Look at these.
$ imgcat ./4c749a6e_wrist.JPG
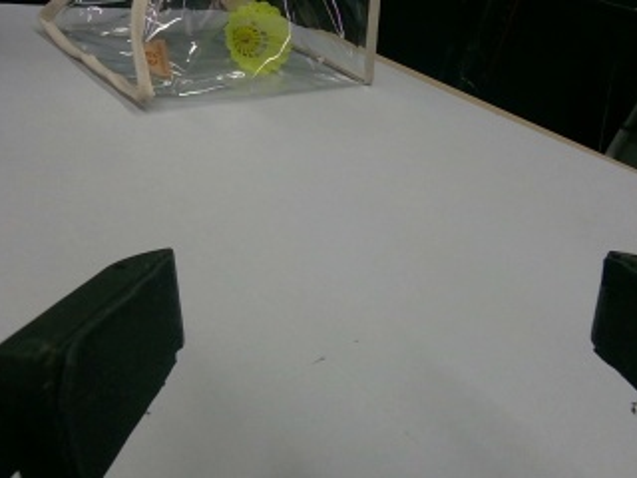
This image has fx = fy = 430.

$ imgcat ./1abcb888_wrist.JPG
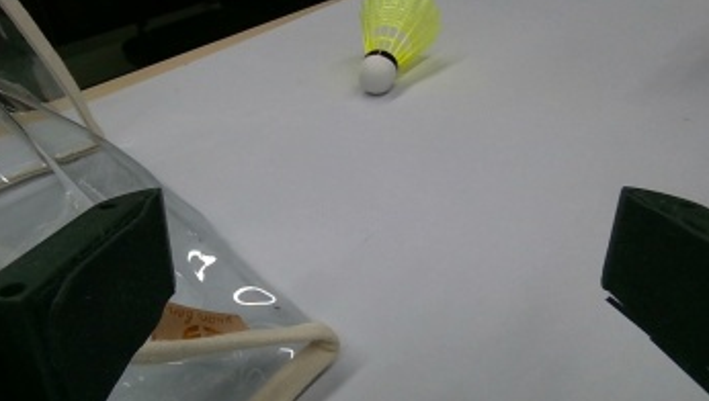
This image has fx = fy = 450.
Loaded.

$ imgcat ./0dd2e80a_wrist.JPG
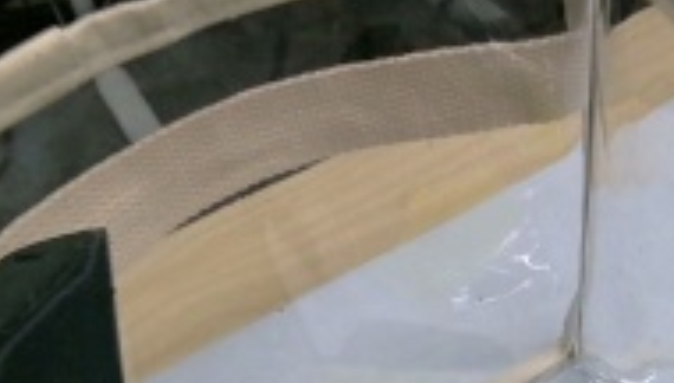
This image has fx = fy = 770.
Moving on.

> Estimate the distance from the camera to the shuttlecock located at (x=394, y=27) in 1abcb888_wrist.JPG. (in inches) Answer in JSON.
{"result_in": 12.7}
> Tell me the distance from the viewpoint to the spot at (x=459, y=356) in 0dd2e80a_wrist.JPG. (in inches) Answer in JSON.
{"result_in": 12.5}
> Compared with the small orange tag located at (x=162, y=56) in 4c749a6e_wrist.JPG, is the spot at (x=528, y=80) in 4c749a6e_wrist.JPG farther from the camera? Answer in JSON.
{"result": true}
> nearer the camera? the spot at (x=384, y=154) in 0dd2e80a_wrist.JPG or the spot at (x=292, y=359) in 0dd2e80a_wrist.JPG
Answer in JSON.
{"result": "spot at (x=292, y=359) in 0dd2e80a_wrist.JPG"}
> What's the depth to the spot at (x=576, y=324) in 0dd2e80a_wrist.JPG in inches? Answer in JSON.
{"result_in": 12.6}
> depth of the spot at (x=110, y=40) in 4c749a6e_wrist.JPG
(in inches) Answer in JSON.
{"result_in": 16.4}
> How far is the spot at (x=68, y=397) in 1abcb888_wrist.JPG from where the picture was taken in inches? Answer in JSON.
{"result_in": 2.4}
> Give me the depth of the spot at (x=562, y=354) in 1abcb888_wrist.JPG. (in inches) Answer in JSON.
{"result_in": 5.9}
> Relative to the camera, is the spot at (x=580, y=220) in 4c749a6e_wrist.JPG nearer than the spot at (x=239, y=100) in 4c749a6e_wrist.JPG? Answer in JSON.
{"result": true}
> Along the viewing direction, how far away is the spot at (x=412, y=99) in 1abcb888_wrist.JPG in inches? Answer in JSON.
{"result_in": 12.3}
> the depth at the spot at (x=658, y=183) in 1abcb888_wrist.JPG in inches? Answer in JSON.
{"result_in": 8.4}
